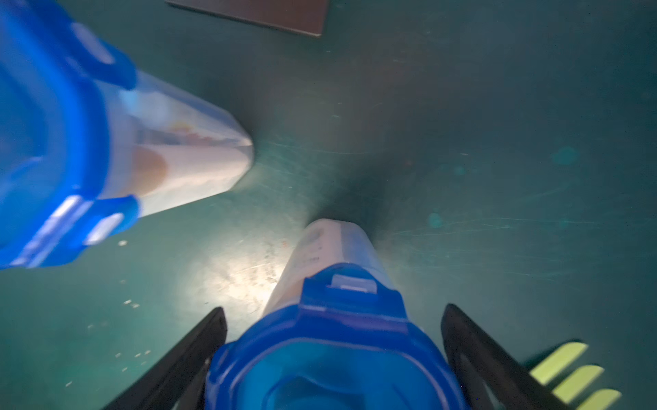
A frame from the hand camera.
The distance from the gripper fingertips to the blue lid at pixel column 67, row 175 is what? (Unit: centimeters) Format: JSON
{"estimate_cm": 10.4}
